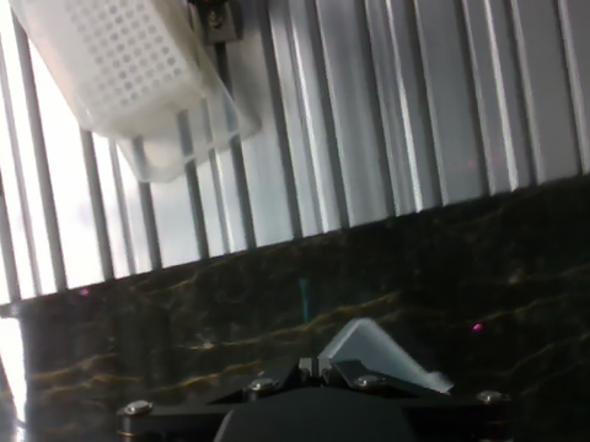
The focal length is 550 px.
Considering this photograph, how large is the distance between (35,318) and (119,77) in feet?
0.699

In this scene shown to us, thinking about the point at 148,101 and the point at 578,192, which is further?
the point at 578,192

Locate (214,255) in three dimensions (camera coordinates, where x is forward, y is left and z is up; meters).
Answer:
(0.460, 0.066, -0.029)

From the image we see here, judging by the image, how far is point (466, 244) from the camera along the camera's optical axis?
0.447 meters

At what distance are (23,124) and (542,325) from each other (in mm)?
453

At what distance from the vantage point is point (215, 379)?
462 mm

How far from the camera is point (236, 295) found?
459 mm

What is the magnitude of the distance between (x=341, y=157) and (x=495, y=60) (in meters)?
0.148

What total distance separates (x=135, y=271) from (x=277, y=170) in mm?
143

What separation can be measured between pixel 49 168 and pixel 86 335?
0.140m

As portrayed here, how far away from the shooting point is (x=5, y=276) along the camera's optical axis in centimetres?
47.0

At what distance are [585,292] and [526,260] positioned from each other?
5.4 centimetres

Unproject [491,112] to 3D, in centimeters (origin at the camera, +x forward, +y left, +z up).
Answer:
(44.4, -15.9, 8.8)

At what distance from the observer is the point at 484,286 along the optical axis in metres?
0.447

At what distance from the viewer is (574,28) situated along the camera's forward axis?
43.7 centimetres

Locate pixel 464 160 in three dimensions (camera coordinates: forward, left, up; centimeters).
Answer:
(44.6, -13.8, 5.0)

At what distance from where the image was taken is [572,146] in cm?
44.0

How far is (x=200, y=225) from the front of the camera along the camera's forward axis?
0.460m

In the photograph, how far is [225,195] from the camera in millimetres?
459

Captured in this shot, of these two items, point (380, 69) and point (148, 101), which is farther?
point (380, 69)

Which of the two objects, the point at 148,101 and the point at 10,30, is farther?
the point at 10,30
